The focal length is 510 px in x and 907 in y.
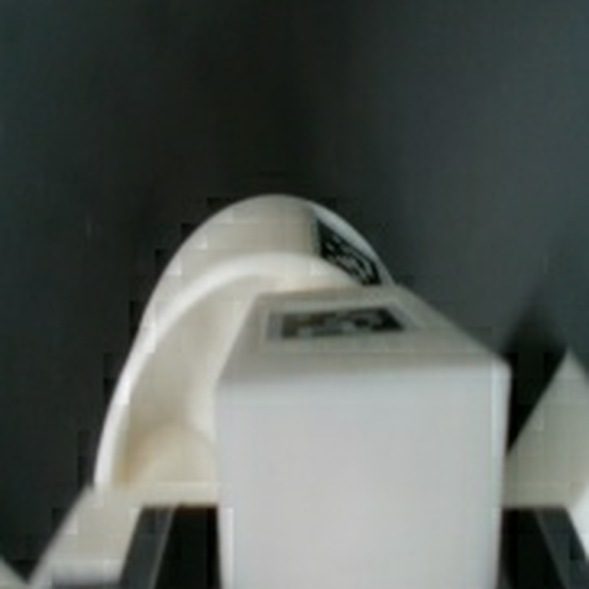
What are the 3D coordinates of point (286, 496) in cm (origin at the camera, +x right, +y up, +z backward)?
(-0.1, -1.5, -6.9)

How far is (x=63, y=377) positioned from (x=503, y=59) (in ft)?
0.480

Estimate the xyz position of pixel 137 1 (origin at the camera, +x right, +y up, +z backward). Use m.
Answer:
(-0.044, 0.046, -0.143)

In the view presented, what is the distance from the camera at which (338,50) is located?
147 millimetres

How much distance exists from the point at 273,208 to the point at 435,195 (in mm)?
50

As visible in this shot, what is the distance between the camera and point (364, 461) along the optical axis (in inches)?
2.68

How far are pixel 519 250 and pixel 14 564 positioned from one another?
0.178m

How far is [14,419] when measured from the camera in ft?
0.551

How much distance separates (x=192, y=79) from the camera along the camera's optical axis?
0.148 meters

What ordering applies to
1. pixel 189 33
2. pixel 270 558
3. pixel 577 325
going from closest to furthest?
pixel 270 558 → pixel 189 33 → pixel 577 325

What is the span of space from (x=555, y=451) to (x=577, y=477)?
10 millimetres

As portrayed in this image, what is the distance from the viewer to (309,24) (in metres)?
0.146

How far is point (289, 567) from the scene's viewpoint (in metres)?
0.070

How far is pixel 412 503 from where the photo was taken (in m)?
0.069

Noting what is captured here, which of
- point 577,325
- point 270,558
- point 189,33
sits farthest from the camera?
point 577,325

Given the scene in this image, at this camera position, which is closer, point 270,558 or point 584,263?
point 270,558

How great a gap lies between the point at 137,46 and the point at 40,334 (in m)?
0.060

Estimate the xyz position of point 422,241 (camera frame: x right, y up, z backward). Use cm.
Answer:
(4.1, 1.0, -16.0)

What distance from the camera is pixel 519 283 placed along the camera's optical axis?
0.538ft

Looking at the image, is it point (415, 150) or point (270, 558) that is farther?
point (415, 150)

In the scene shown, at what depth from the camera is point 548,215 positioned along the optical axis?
159 millimetres

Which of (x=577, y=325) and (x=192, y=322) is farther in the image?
(x=577, y=325)
